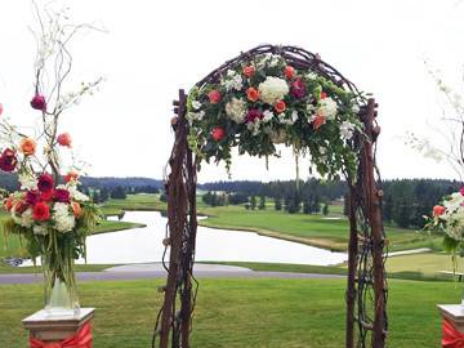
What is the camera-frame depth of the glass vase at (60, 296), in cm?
335.2
